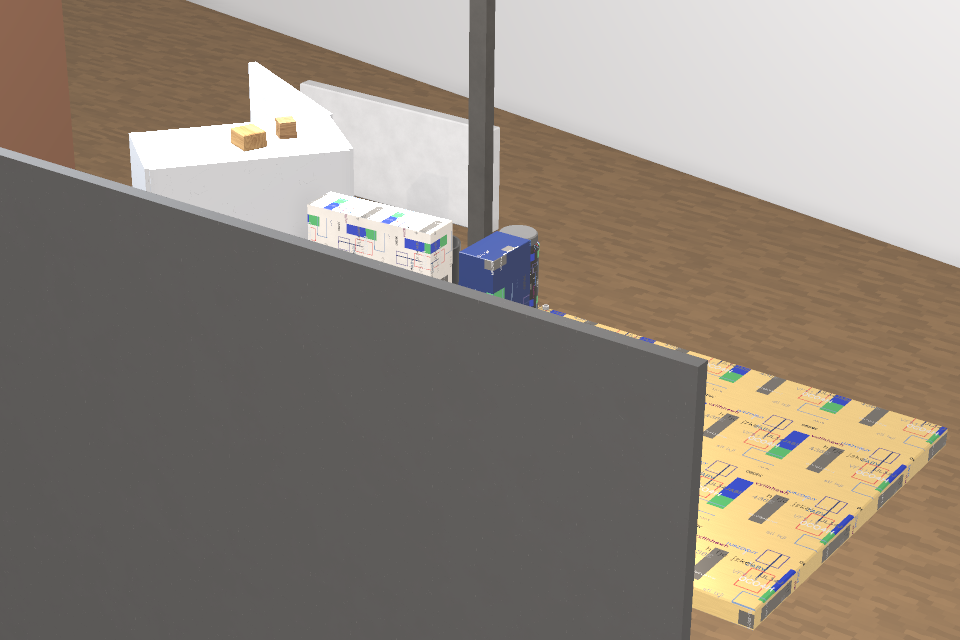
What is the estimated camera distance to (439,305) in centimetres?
221.7

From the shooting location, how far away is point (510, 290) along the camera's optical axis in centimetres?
294.2

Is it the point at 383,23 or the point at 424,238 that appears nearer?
the point at 424,238

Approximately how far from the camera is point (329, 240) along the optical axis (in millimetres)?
2763

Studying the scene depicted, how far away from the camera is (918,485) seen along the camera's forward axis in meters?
4.486

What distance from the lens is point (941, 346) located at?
512.9 centimetres

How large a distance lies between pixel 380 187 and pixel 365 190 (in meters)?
0.061

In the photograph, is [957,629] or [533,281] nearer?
[533,281]

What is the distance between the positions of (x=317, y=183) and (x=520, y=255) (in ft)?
1.027

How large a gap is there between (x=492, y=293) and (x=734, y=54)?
3210 mm

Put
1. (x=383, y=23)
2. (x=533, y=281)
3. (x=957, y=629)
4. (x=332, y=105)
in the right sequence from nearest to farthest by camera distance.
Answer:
(x=533, y=281) → (x=957, y=629) → (x=332, y=105) → (x=383, y=23)

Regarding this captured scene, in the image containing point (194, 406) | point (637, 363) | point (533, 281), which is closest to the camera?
point (637, 363)

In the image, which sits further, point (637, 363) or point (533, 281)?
point (533, 281)

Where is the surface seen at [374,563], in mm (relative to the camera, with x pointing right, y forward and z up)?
(-127, 2424, -293)

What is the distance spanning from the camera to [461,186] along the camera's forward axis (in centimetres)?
576.2

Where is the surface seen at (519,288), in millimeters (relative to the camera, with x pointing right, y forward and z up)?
(58, 2963, 46)

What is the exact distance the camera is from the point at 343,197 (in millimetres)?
2782

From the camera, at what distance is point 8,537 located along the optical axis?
2851 millimetres

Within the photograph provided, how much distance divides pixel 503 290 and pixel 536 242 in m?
0.134

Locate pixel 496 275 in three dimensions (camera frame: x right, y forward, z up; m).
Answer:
(0.024, 2.899, 0.064)

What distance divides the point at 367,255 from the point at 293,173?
8.58 inches

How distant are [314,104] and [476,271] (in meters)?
0.392

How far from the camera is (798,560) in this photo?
2.461 metres
